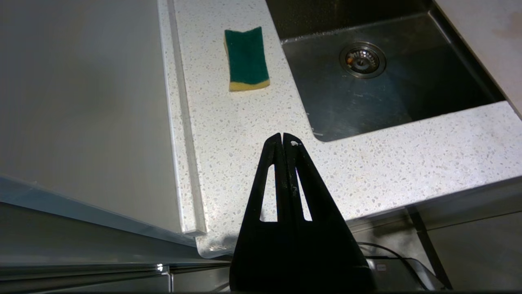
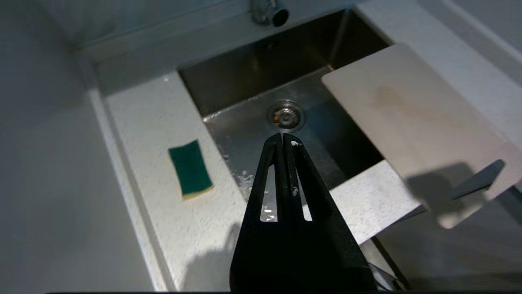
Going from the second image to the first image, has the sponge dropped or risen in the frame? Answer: risen
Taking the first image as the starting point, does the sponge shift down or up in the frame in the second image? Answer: down
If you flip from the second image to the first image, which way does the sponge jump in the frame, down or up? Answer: up
